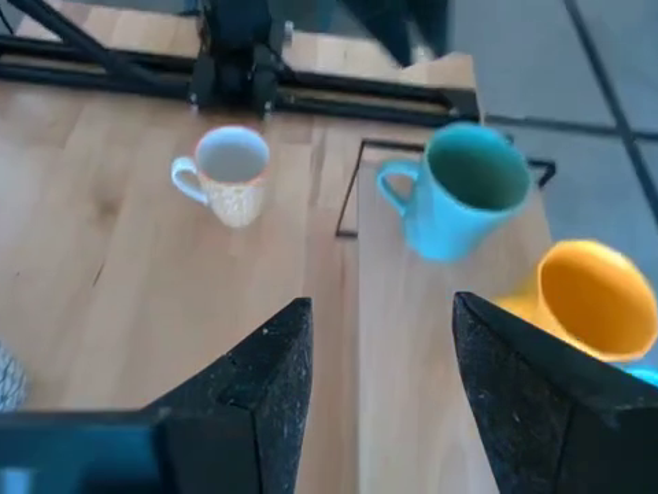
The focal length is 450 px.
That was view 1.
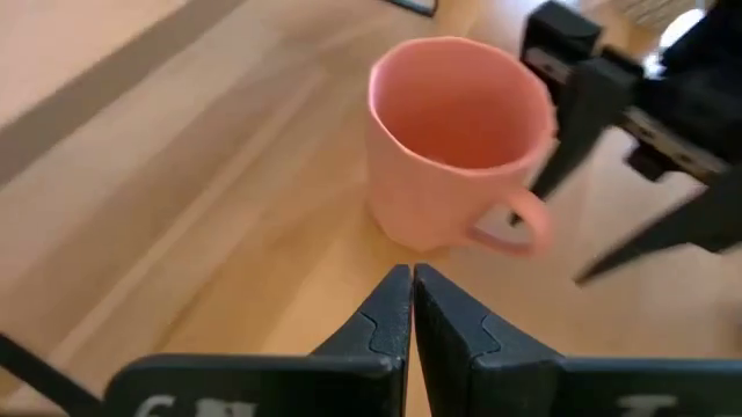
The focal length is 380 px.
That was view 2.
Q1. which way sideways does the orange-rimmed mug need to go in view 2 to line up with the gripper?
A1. Left

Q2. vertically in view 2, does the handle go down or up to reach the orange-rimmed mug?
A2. Up

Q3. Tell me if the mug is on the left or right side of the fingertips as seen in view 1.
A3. Left

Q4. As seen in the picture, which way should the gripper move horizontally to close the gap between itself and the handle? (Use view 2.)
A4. Right

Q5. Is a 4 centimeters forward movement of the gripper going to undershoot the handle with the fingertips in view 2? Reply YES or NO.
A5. YES

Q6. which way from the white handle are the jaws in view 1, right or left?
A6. Right

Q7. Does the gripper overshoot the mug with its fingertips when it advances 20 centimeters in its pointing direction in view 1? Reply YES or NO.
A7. NO

